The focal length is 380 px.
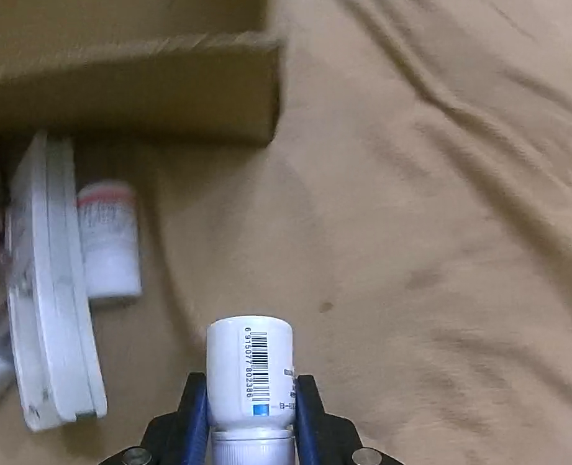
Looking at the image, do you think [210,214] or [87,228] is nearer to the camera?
[87,228]

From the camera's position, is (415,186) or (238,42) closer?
(238,42)

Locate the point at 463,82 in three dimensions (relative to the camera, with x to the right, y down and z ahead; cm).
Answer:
(10.6, -9.3, 20.0)

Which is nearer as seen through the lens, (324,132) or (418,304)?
(418,304)

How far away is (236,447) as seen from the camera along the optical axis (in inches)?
3.82

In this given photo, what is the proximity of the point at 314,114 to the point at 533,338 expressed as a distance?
158 mm

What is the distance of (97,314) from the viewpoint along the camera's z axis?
150mm

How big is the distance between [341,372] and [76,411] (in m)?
0.106

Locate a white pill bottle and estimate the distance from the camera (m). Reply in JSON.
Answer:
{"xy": [249, 375], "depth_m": 0.106}

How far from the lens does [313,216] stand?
0.560 feet

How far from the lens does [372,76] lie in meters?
0.200

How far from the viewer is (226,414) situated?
0.100 meters

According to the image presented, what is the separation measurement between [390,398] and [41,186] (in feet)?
0.576

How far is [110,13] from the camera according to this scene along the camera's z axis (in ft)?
0.599

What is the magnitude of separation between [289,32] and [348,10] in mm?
46

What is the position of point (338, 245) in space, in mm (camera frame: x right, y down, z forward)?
(23, 5, 167)

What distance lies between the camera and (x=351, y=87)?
7.73 inches

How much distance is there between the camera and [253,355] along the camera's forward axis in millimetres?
109
